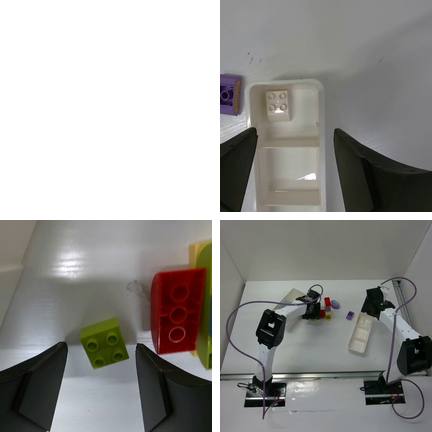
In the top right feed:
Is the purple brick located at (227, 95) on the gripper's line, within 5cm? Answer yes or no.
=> no
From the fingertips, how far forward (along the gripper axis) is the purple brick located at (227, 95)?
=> The forward distance from the fingertips along the gripper's axis to the purple brick located at (227, 95) is 11.2cm.
